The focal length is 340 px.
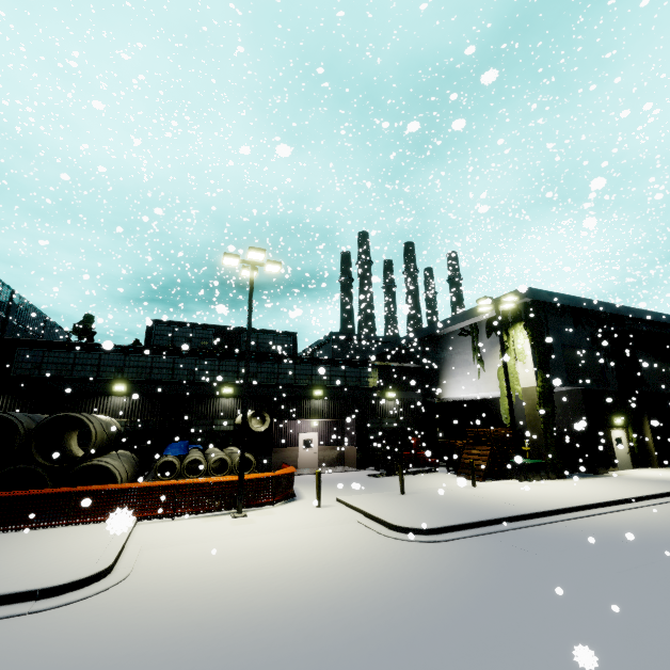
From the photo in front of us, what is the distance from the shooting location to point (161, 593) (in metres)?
6.80

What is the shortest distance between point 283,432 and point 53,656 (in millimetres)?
19756

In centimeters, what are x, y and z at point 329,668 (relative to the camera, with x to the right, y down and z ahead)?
(-8, 456, 463)

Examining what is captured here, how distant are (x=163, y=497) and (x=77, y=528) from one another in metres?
3.59

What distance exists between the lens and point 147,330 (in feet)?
77.8

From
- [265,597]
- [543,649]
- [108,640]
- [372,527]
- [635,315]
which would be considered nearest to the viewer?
[543,649]

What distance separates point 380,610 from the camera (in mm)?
6063

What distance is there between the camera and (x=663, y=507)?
42.9 feet

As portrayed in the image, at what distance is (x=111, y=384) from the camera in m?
19.6

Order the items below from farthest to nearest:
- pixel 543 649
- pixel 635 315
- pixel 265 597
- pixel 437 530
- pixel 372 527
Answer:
1. pixel 635 315
2. pixel 372 527
3. pixel 437 530
4. pixel 265 597
5. pixel 543 649

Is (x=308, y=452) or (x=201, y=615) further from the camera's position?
(x=308, y=452)

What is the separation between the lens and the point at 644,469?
2115 centimetres

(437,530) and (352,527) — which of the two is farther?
(352,527)

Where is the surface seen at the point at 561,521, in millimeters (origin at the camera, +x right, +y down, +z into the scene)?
(7576, 6264, 11382)

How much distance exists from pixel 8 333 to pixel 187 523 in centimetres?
3111

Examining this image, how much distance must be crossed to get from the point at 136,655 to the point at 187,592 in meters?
1.95

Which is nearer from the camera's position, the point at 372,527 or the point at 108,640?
the point at 108,640

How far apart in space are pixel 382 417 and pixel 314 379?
19.9ft

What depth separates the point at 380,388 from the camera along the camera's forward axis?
2622 centimetres

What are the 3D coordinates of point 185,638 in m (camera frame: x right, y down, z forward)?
(-2.35, 4.79, 5.34)

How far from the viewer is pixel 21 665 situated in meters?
4.79

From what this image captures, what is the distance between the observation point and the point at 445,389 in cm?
2678

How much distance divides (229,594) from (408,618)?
136 inches
